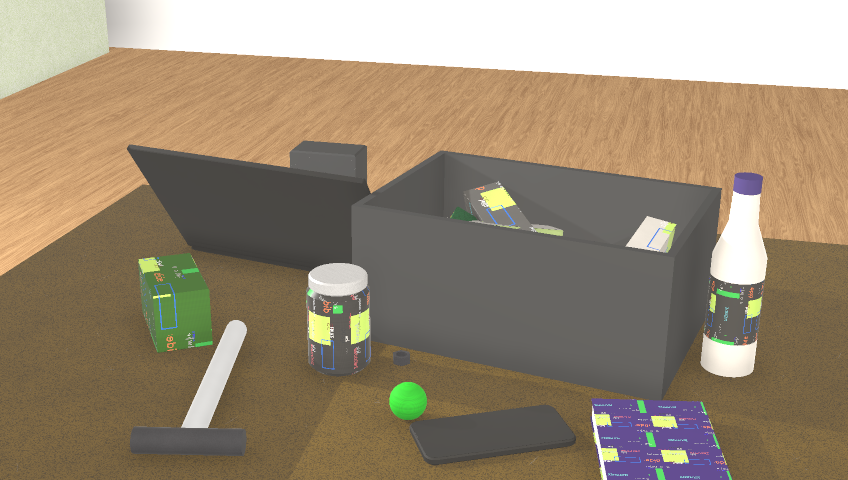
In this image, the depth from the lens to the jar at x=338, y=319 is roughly 124 cm.
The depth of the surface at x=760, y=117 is 499 cm.
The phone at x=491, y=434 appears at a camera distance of 114 cm.
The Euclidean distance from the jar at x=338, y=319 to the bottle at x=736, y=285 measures 44 cm.
